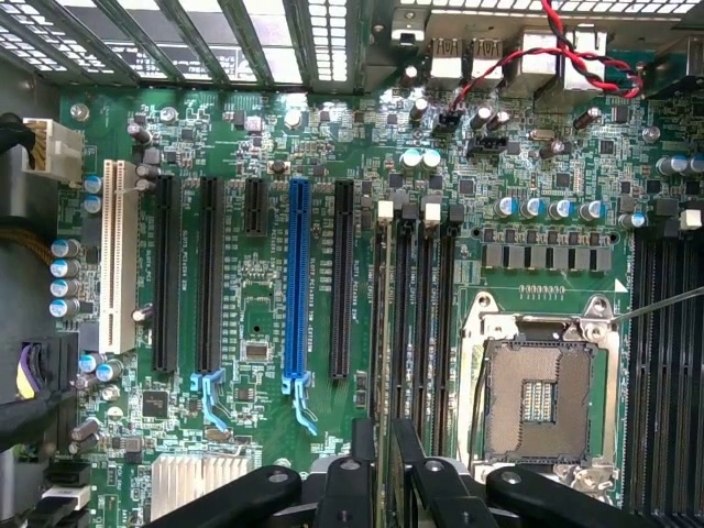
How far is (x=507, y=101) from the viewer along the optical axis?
0.678ft

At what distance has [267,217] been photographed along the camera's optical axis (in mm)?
206

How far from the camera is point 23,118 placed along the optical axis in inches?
7.53

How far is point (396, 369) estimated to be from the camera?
8.13 inches

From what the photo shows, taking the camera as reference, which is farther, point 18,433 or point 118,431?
point 118,431

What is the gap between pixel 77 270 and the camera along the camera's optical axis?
0.667 ft

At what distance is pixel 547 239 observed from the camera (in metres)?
0.208

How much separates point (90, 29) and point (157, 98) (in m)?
0.048

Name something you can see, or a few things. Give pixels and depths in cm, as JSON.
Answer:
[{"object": "motherboard", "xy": [254, 331], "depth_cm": 20.7}, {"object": "bare CPU socket", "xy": [539, 397], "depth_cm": 20.7}, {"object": "ram", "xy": [384, 319], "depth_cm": 20.5}]

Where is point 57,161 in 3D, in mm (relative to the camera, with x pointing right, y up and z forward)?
(-128, 47, 186)

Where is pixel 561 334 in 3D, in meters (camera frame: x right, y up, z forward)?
(0.101, -0.032, 0.207)

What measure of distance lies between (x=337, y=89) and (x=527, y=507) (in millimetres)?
181

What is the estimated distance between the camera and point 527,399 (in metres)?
0.207

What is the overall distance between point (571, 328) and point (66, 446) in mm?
246

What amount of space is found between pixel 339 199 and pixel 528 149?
9.5 cm

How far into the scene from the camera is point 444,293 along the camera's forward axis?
206 mm

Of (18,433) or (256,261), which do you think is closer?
(18,433)

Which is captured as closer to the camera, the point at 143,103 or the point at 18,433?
the point at 18,433
